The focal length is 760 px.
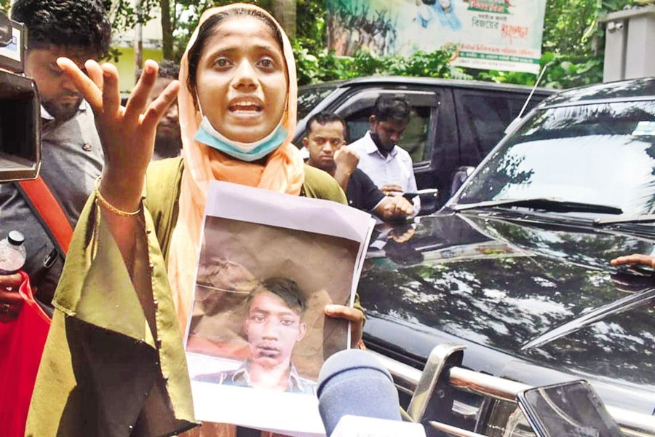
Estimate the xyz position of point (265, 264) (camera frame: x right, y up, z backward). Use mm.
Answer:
(-128, -95, -1553)

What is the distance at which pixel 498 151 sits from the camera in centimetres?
354

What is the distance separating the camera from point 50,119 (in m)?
2.12

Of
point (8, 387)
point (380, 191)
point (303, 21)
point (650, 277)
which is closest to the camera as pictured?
point (8, 387)

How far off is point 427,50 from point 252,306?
7850 millimetres

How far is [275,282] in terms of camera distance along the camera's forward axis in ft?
5.09

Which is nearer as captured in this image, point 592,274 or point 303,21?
point 592,274

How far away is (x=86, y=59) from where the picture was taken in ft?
7.44

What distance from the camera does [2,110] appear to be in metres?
1.50

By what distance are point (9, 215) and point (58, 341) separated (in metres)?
0.67

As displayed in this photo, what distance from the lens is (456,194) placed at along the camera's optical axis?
138 inches

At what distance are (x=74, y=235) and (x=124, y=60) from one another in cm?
2065

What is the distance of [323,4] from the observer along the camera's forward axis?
9703mm

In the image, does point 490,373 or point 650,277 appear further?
point 650,277

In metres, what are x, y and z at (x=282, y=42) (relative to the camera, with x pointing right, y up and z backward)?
(-0.11, 0.41, -1.78)

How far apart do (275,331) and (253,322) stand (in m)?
0.05

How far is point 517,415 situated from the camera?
175 cm

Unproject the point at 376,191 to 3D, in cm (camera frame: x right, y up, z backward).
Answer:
(29, 16, -452)

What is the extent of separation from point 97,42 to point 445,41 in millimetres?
7068

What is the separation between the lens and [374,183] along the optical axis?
4984 millimetres

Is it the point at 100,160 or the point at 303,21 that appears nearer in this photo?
the point at 100,160

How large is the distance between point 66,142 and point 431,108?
3.93 metres

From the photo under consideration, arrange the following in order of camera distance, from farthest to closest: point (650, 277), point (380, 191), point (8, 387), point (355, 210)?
1. point (380, 191)
2. point (650, 277)
3. point (8, 387)
4. point (355, 210)
